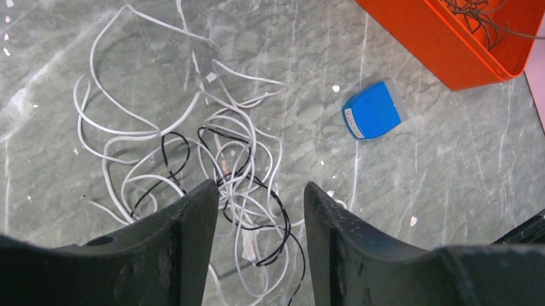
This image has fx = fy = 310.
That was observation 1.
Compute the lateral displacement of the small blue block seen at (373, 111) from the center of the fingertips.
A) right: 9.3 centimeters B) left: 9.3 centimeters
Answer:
A)
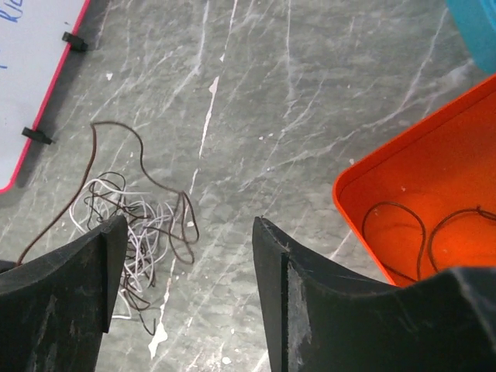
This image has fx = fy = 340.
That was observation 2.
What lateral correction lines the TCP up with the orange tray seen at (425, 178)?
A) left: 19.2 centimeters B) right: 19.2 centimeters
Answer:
B)
